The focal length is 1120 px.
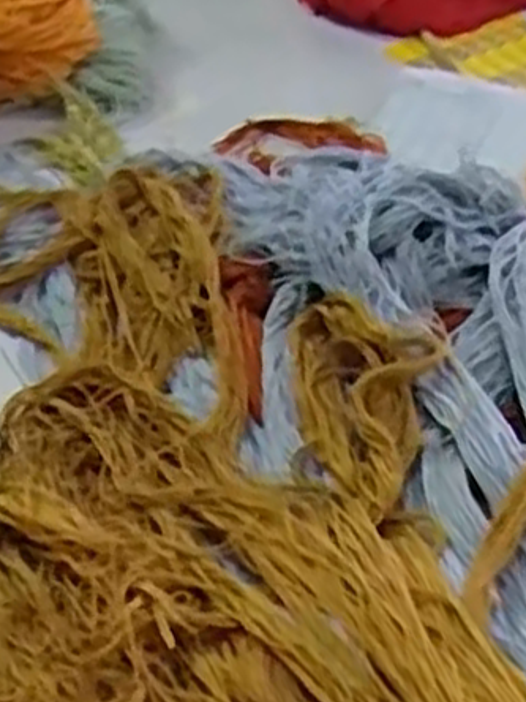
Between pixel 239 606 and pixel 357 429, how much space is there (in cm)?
9.8

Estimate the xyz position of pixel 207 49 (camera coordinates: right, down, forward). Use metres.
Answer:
(-0.039, -0.211, 0.792)

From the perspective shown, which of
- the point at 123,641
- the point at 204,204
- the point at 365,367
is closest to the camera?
the point at 123,641

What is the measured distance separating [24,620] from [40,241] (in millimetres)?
237

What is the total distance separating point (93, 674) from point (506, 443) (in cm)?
18.7

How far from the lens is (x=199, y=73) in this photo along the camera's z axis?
30.28 inches

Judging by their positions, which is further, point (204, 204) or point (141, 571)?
point (204, 204)

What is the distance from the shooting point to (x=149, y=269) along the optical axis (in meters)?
0.58

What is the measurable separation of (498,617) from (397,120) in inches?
14.56

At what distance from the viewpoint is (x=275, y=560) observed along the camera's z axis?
430 mm

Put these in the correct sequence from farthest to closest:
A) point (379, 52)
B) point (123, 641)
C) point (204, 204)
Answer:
1. point (379, 52)
2. point (204, 204)
3. point (123, 641)

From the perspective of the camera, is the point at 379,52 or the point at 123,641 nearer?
the point at 123,641

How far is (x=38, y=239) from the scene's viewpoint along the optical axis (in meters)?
0.61

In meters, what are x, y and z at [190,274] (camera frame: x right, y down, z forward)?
(-0.037, -0.038, 0.566)

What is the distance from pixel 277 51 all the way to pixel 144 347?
330 millimetres

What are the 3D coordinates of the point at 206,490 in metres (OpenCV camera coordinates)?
(-0.024, 0.058, 0.466)

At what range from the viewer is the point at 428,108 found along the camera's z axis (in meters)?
0.70

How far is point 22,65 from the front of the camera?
714mm

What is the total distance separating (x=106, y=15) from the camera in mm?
732

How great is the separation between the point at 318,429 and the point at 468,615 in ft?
0.36

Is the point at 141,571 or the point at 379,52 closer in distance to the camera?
the point at 141,571

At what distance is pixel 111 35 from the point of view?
2.402 feet

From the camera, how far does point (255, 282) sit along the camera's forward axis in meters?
0.56
